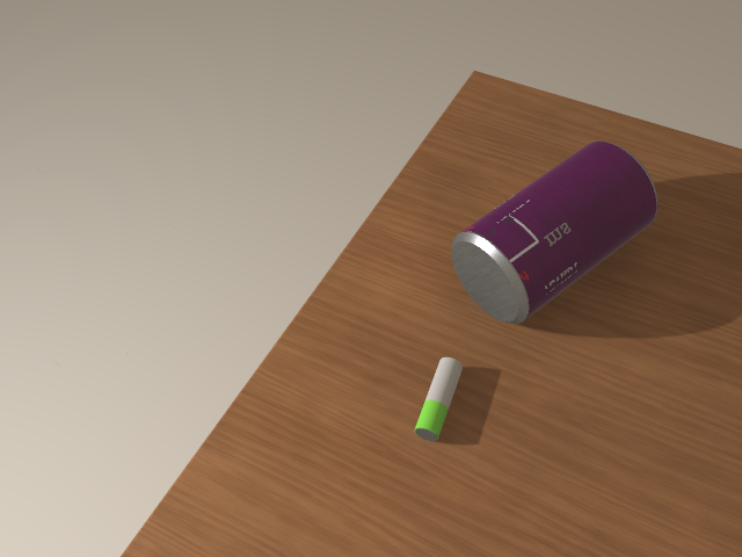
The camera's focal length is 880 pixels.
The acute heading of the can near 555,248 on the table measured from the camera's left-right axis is 39 degrees.
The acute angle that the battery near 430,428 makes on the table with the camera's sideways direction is 70 degrees.
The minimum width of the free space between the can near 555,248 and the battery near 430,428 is 4.0 cm.
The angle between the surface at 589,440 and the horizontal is 0 degrees.
